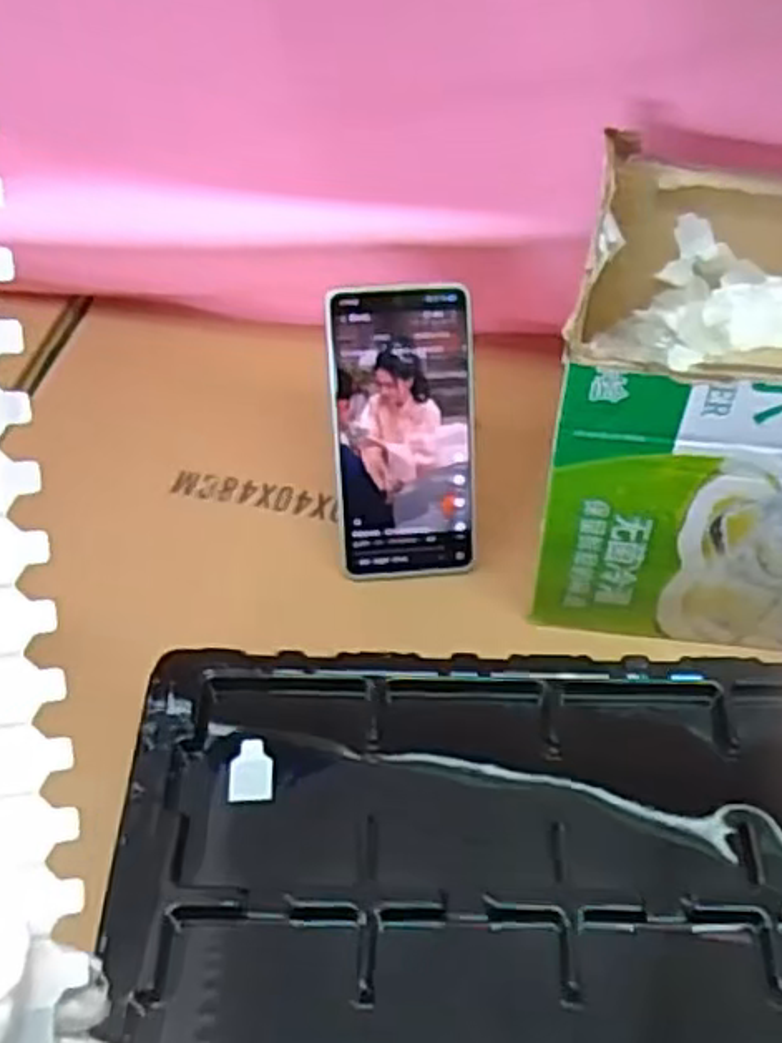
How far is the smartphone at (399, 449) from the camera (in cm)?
56.6
